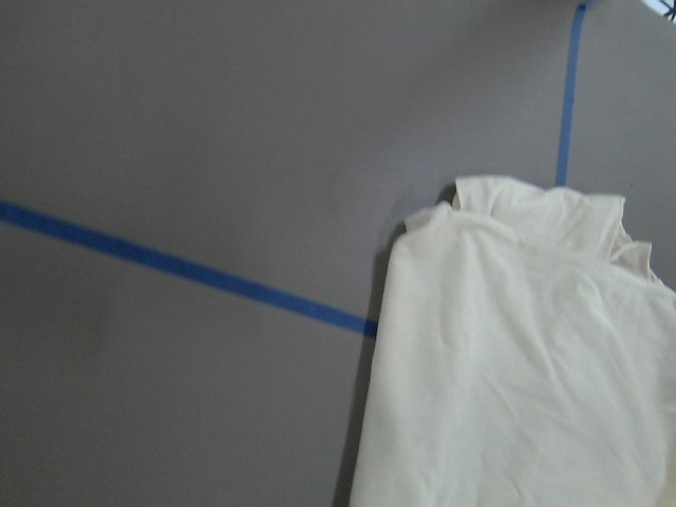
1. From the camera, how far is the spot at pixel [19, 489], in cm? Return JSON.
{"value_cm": 21.2}
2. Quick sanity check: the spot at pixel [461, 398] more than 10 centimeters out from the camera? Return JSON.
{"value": true}
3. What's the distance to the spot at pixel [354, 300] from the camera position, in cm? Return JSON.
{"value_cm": 29.1}
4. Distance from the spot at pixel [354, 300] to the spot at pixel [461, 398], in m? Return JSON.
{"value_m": 0.090}
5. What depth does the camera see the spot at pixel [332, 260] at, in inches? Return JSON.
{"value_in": 11.5}
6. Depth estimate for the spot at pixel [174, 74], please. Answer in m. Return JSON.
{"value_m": 0.282}
